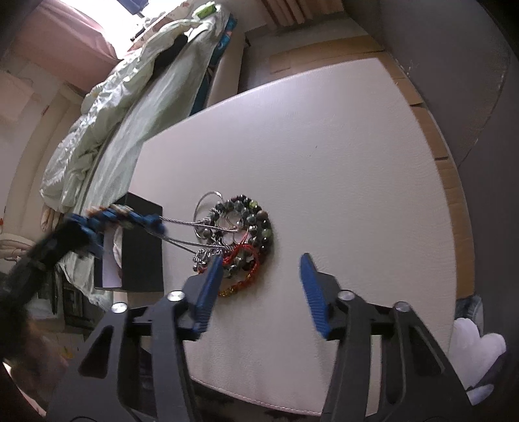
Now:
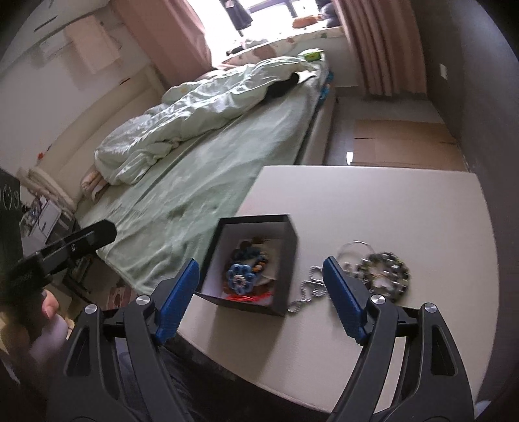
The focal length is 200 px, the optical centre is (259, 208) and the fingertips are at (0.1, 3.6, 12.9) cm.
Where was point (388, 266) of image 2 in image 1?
[244, 216]
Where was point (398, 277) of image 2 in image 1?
[258, 229]
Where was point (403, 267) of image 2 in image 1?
[260, 213]
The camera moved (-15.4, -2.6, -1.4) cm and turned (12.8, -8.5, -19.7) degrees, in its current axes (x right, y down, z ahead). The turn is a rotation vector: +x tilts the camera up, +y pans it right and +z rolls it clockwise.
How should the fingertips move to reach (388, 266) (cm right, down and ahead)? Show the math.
Same point in image 1: (244, 216)
Lens distortion: too large to triangulate
Estimated depth ≈ 19.7 cm
Right of the camera ≈ 15.5 cm
Down from the camera ≈ 7.0 cm
From the fingertips = (right, down, depth) - fingertips = (15.5, 7.0, 19.7) - (0.1, 3.6, 12.9) = (15.4, 3.4, 6.8) cm
Is that point where the fingertips would close? no
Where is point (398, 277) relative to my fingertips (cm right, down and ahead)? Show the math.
Same point in image 1: (258, 229)
Lens distortion: too large to triangulate
Estimated depth ≈ 18.1 cm
Right of the camera ≈ 16.1 cm
Down from the camera ≈ 8.1 cm
From the fingertips = (right, down, depth) - fingertips = (16.1, 8.1, 18.1) - (0.1, 3.6, 12.9) = (16.0, 4.5, 5.2) cm
Is that point where the fingertips would close? no
